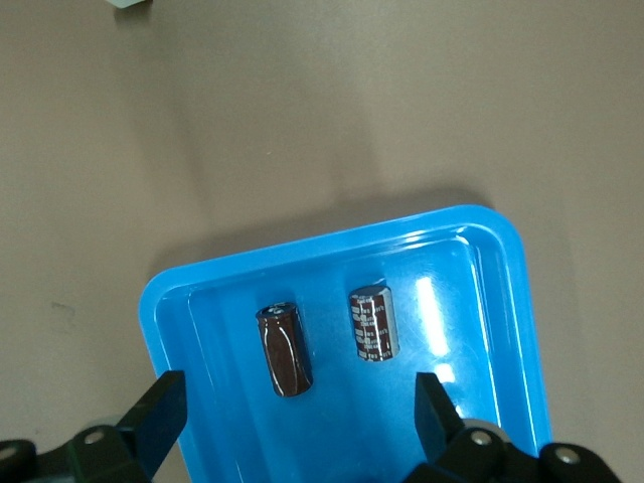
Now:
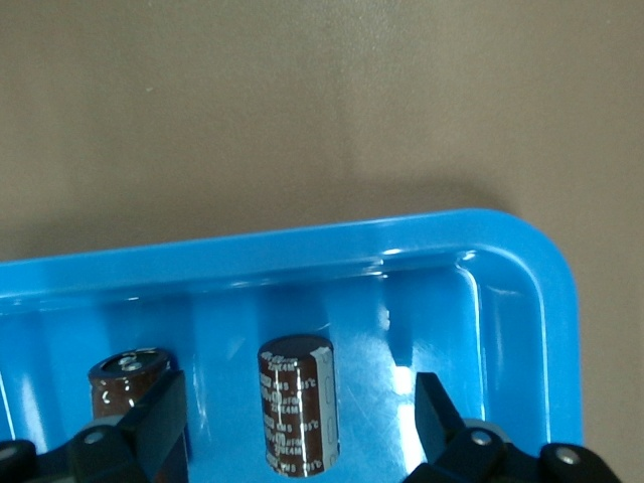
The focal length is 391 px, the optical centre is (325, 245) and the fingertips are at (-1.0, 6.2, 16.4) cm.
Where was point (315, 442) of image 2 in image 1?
[386, 341]
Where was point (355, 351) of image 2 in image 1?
[402, 293]
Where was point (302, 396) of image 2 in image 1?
[376, 316]
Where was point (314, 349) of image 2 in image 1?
[381, 290]
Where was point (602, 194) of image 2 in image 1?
[541, 185]
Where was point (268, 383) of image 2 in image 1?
[357, 311]
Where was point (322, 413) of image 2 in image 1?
[389, 324]
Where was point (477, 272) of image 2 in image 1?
[468, 237]
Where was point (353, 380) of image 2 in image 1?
[403, 310]
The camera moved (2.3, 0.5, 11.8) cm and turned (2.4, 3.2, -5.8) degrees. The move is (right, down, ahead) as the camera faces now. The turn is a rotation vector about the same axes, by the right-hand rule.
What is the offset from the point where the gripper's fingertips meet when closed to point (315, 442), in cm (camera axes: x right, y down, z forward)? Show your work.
In image 1: (386, 341)
Lens distortion: small
With the camera's turn undone = (386, 341) rotated by (-2.4, -3.2, 5.8) degrees = (354, 362)
Parallax in y = 362 - 442 = -80 px
Pixels from centre = 362 - 245 = 117 px
Depth = (focal length × move down - pixels from centre × move ahead) / parallax = (391 × 0.5 - 117 × 11.8) / (-80) = (195.5 - 1380.6) / (-80) = -1185.1 / (-80) = 14.8 cm
Right of the camera = (x - centre x) × depth / focal length = (315 - 325) × 14.8 / 391 = -0.4 cm
Down from the camera = (y - centre y) × depth / focal length = (442 - 245) × 14.8 / 391 = 7.5 cm
Offset = (right, down, depth) - fingertips = (-0.4, 7.5, 14.8) - (-1.0, 6.2, 16.4) = (0.6, 1.3, -1.6) cm
Is that point where the fingertips would close? maybe
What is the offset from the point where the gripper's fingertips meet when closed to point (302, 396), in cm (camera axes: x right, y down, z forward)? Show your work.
In image 1: (376, 316)
Lens distortion: small
With the camera's turn undone = (376, 316) rotated by (-2.4, -3.2, 5.8) degrees = (346, 336)
Parallax in y = 336 - 396 = -60 px
Pixels from centre = 336 - 245 = 91 px
Depth = (focal length × move down - pixels from centre × move ahead) / parallax = (391 × 0.5 - 91 × 11.8) / (-60) = (195.5 - 1073.8) / (-60) = -878.3 / (-60) = 14.6 cm
Right of the camera = (x - centre x) × depth / focal length = (302 - 325) × 14.6 / 391 = -0.9 cm
Down from the camera = (y - centre y) × depth / focal length = (396 - 245) × 14.6 / 391 = 5.6 cm
Offset = (right, down, depth) - fingertips = (-0.9, 5.6, 14.6) - (-1.0, 6.2, 16.4) = (0.1, -0.6, -1.8) cm
Is that point where the fingertips would close? yes
